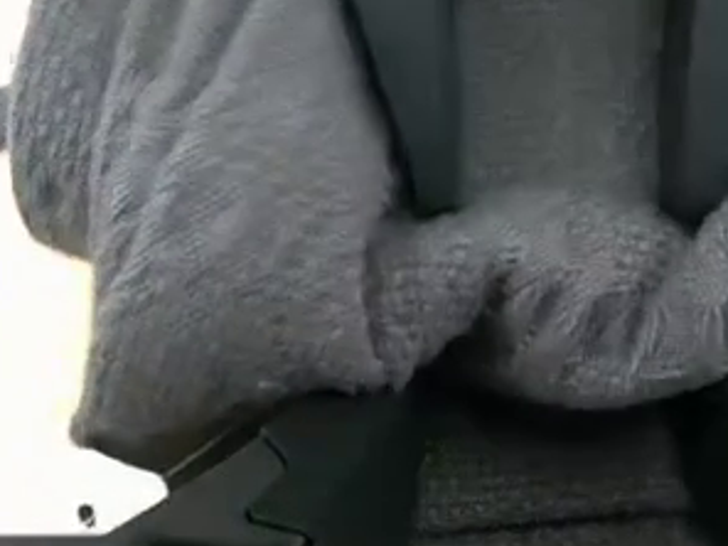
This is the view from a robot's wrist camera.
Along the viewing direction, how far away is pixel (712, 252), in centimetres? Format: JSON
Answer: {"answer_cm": 8.0}
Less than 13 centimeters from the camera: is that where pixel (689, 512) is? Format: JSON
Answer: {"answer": true}
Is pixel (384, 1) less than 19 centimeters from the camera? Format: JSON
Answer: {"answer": true}
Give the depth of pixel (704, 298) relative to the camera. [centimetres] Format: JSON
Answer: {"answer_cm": 7.8}
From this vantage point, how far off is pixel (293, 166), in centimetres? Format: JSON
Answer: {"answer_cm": 8.4}
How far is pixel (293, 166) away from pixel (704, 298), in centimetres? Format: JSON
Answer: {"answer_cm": 4.4}
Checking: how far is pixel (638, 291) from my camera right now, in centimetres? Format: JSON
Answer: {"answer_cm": 8.0}
